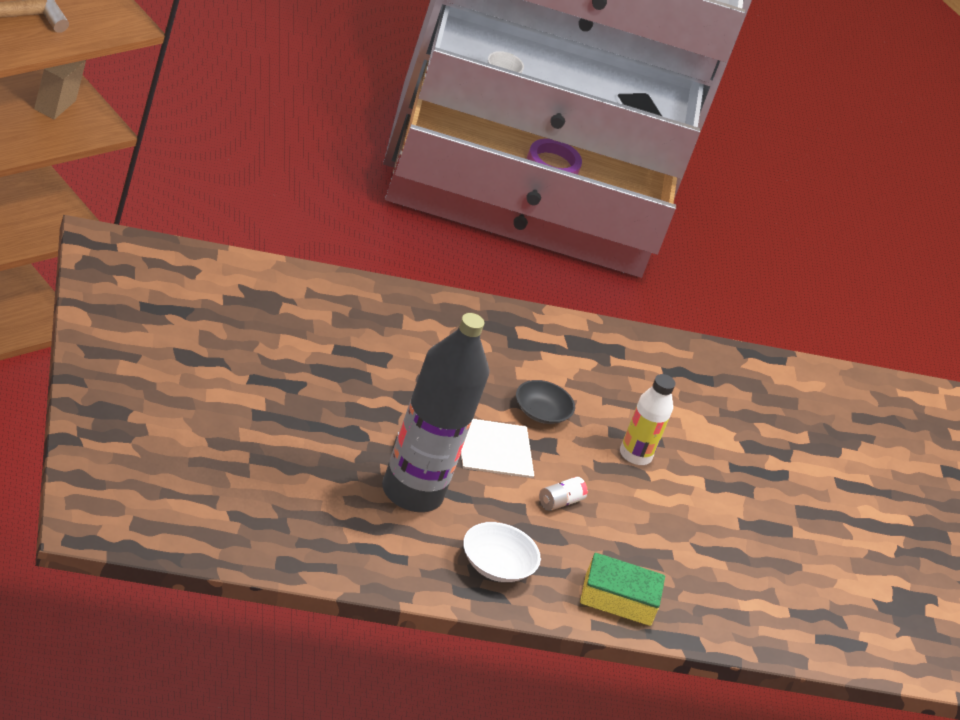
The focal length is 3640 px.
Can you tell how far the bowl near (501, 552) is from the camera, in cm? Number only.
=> 494
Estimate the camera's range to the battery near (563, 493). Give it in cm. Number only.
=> 503
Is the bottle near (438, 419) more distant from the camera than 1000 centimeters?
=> no
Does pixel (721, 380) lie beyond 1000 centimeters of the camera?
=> no
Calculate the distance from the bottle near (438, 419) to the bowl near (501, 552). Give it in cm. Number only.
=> 22
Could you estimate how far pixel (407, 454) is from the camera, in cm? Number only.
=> 491
